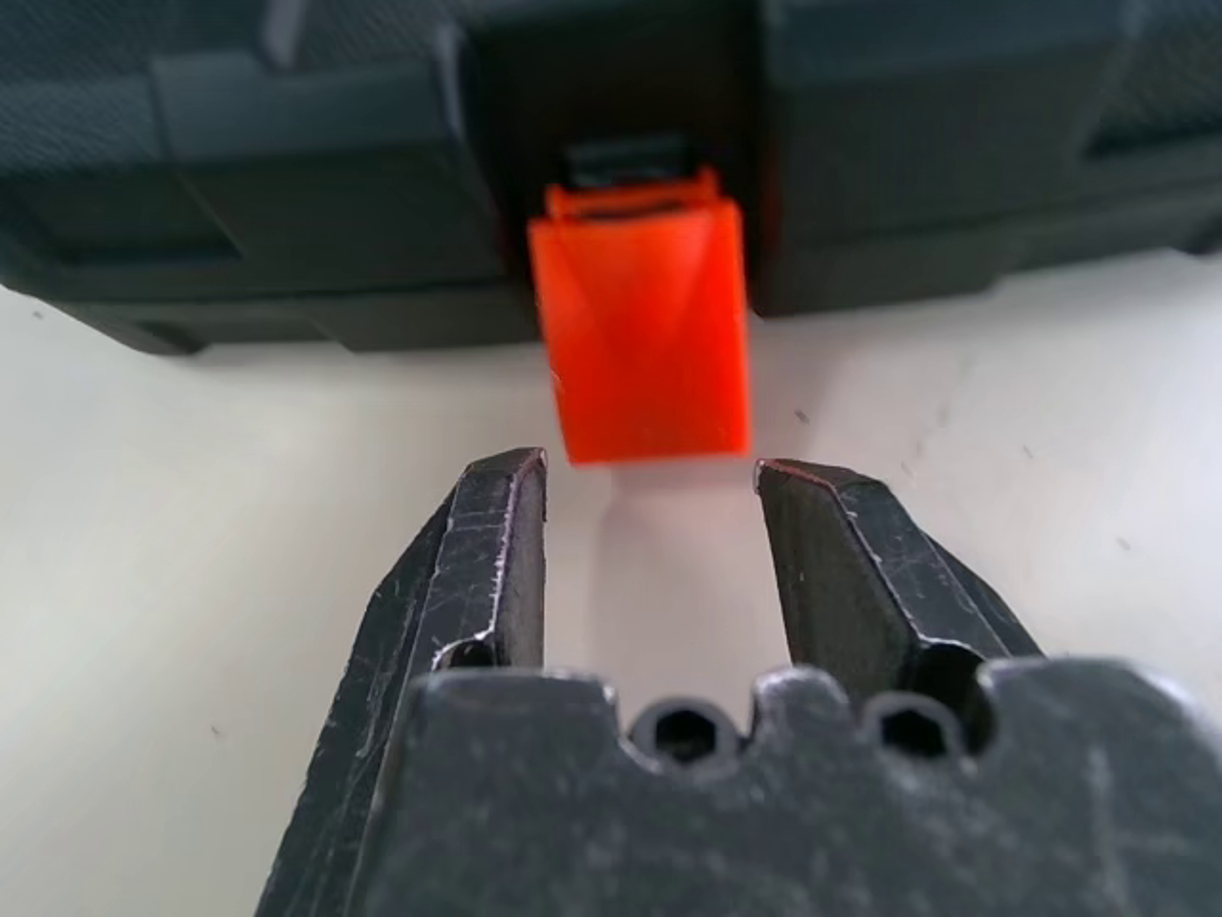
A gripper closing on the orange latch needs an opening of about 3 cm.
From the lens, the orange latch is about 10 cm away.
